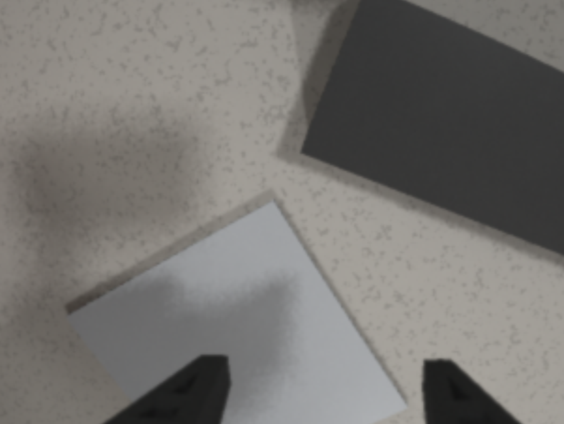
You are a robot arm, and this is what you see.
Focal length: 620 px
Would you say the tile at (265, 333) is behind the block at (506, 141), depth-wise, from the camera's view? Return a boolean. true
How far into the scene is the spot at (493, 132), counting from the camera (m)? 0.16 meters
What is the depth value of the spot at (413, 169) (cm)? 16 centimeters
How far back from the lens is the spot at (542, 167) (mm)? 160 millimeters
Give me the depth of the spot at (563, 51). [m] 0.17 meters
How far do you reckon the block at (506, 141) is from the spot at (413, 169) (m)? 0.03 meters
